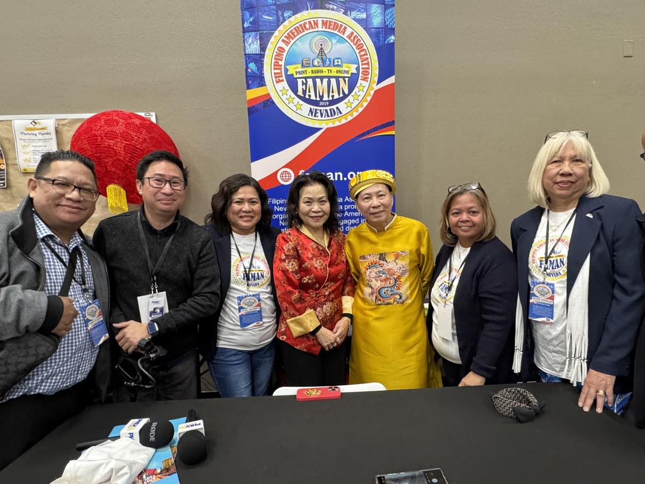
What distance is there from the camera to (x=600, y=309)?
1.35 metres

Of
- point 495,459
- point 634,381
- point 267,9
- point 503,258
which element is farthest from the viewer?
point 267,9

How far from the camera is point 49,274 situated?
1.37 m

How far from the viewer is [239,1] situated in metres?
2.70

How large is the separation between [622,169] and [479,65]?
1461 millimetres

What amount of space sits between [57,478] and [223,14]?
2.88 m

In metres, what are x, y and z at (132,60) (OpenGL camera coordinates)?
(-1.36, 1.30, -2.77)

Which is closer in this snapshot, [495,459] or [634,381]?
[495,459]

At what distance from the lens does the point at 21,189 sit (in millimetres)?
2849

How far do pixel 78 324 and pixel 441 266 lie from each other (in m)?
1.61

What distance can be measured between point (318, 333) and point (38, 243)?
1.24 m

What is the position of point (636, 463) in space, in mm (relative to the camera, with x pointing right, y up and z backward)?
(827, -582, -852)

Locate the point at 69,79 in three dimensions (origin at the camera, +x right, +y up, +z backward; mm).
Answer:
(-1819, 1163, -2790)

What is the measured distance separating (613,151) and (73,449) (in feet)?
12.3

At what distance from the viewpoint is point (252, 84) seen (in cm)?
237

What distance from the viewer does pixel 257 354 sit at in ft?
6.66

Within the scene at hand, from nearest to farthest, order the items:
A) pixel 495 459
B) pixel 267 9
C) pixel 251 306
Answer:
pixel 495 459 < pixel 251 306 < pixel 267 9

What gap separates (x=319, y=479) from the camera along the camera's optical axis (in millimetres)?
872

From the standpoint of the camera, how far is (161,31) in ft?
9.00

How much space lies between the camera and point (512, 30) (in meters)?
2.68

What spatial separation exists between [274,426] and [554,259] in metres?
1.28

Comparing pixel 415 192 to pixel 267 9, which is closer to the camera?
pixel 267 9
